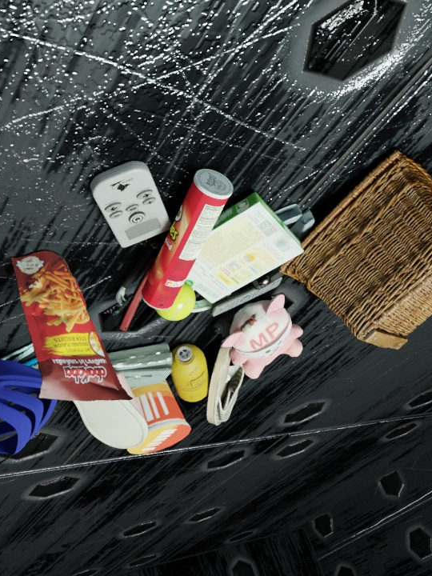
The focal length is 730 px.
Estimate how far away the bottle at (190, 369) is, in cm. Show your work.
Edges: (190, 343), (190, 402)
Physical size parallel to the image plane ≈ 11.0 cm
Size in pixels = 402 - 343 = 59 px
Depth = focal length · physical size / size in pixels = 730 · 11.0 / 59 = 136.1 cm
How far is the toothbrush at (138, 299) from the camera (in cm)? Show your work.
Edges: (154, 259), (122, 331)
Physical size parallel to the image plane ≈ 12.2 cm
Size in pixels = √((154 - 122)² + (331 - 259)²) = 79 px
Depth = focal length · physical size / size in pixels = 730 · 12.2 / 79 = 112.7 cm
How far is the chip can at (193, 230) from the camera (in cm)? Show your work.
Edges: (219, 173), (148, 305)
Physical size parallel to the image plane ≈ 20.2 cm
Size in pixels = √((219 - 148)² + (305 - 173)²) = 150 px
Depth = focal length · physical size / size in pixels = 730 · 20.2 / 150 = 98.3 cm
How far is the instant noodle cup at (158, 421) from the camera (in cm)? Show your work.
Edges: (159, 382), (159, 451)
Physical size parallel to the image plane ≈ 13.2 cm
Size in pixels = 451 - 382 = 69 px
Depth = focal length · physical size / size in pixels = 730 · 13.2 / 69 = 139.7 cm
